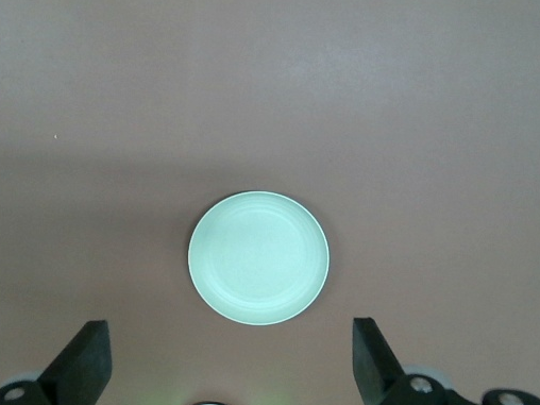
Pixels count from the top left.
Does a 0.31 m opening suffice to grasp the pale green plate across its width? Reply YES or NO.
YES.

